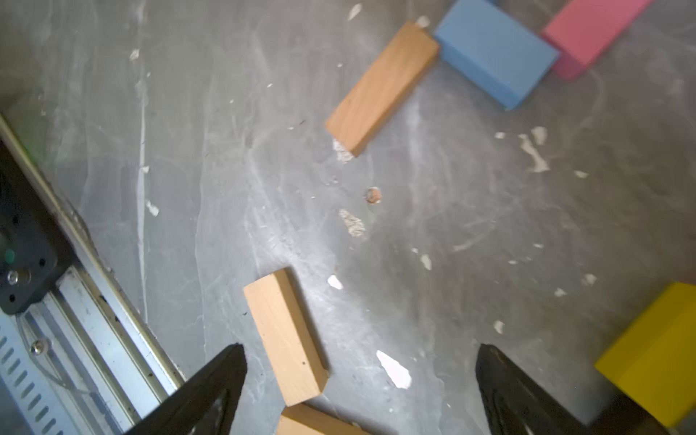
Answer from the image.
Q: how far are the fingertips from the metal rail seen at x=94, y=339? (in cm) about 22.1 centimetres
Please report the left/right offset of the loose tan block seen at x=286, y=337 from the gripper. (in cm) left by 4.3 centimetres
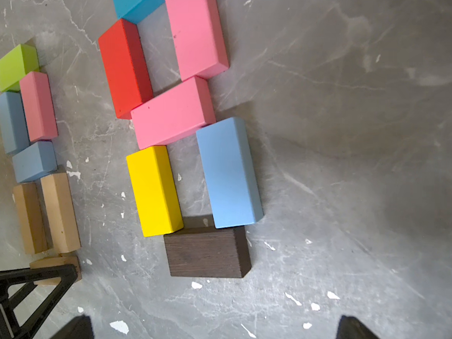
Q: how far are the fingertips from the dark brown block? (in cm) about 7.7 centimetres
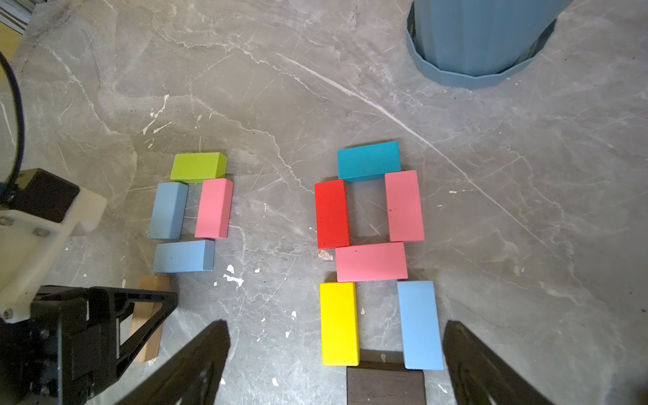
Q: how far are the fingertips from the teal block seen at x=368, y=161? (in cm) about 15.6 centimetres
